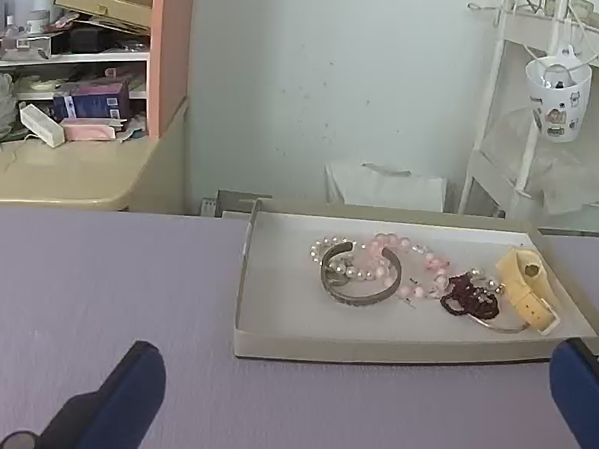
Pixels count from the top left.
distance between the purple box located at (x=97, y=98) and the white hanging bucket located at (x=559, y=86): 0.650 metres.
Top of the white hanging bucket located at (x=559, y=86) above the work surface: 0.194 metres.
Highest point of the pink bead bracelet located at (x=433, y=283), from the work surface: 0.016 metres.
